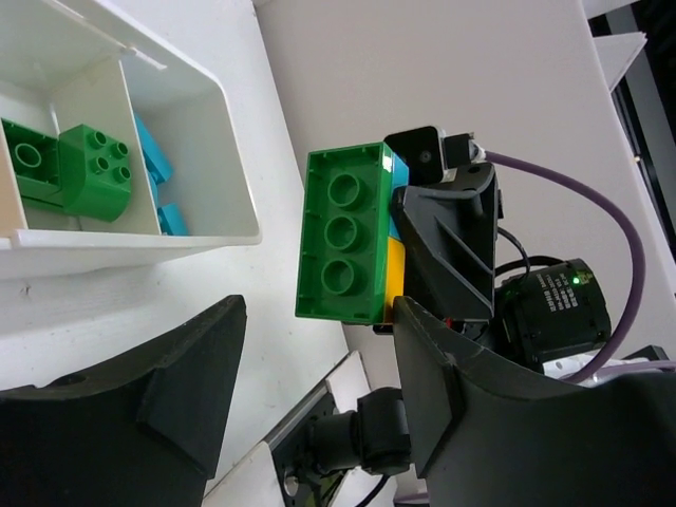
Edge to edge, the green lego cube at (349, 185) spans 3.2 centimetres.
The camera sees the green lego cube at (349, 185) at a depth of 15.5 centimetres.
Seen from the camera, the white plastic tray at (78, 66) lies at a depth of 25.8 centimetres.
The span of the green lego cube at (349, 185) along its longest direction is 6.4 centimetres.
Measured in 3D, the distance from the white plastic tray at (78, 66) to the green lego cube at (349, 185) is 21.9 centimetres.
